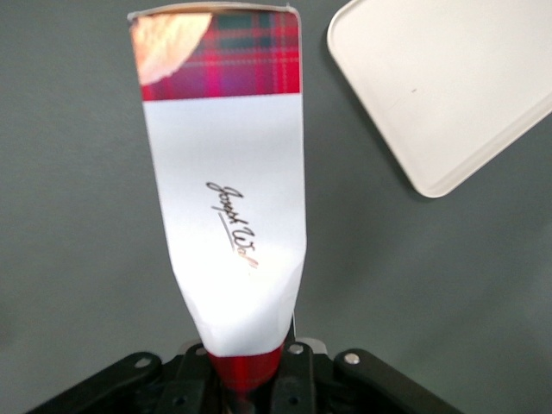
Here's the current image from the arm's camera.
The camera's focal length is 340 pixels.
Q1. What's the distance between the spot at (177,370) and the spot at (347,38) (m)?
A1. ~0.385 metres

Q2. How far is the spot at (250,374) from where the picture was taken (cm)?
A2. ~10.8 centimetres

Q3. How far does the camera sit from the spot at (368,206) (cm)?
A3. ~42.1 centimetres

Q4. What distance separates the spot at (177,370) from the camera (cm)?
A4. ~10.5 centimetres

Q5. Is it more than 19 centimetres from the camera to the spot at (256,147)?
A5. no

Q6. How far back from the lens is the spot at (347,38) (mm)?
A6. ~379 millimetres

